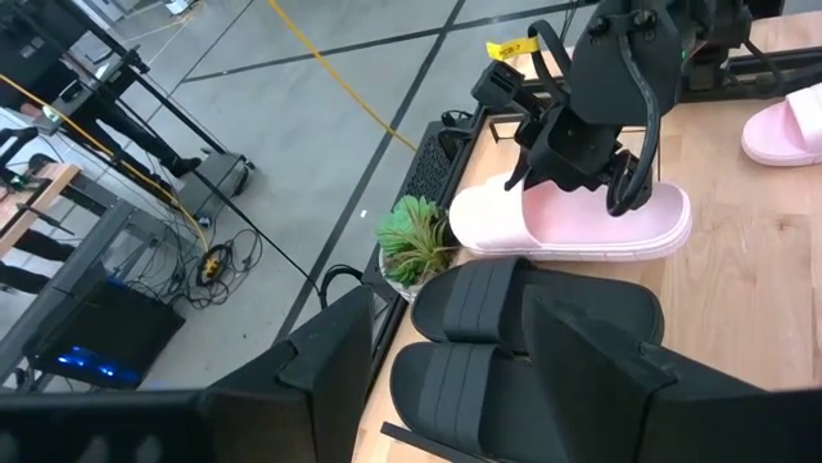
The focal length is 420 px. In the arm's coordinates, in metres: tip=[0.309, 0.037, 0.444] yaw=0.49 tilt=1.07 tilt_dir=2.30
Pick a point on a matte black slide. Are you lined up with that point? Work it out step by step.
Matte black slide: at (466, 392)
Going straight down, the gripper lands: below the picture
Gap right in the picture ~ -0.074 m
Gap up in the picture ~ 0.063 m
Picture right, in the arm's axes = (cos(yaw), sin(yaw)) = (cos(0.49), sin(0.49)) = (0.882, 0.471)
Picture up, in the arm's axes = (-sin(yaw), cos(yaw)) = (-0.471, 0.882)
Move = gap right * picture right + gap up * picture up = -0.074 * (0.882, 0.471) + 0.063 * (-0.471, 0.882) = (-0.095, 0.021) m
New position = tip + move = (0.309, 0.037) + (-0.095, 0.021) = (0.214, 0.058) m
Length of the move = sqrt((-0.095)**2 + 0.021**2) = 0.097 m
Lined up (within 0.02 m)? 0.097 >= 0.02, so no
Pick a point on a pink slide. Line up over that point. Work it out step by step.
Pink slide: at (543, 224)
Going straight down, the gripper lands: below the picture
Gap right in the picture ~ 0.021 m
Gap up in the picture ~ 0.229 m
Picture right, in the arm's axes = (cos(yaw), sin(yaw)) = (cos(0.49), sin(0.49)) = (0.882, 0.471)
Picture up, in the arm's axes = (-sin(yaw), cos(yaw)) = (-0.471, 0.882)
Move = gap right * picture right + gap up * picture up = 0.021 * (0.882, 0.471) + 0.229 * (-0.471, 0.882) = (-0.089, 0.212) m
New position = tip + move = (0.309, 0.037) + (-0.089, 0.212) = (0.220, 0.249) m
Length of the move = sqrt((-0.089)**2 + 0.212**2) = 0.230 m
Lined up to begin with (within 0.02 m)? 0.230 >= 0.02, so no
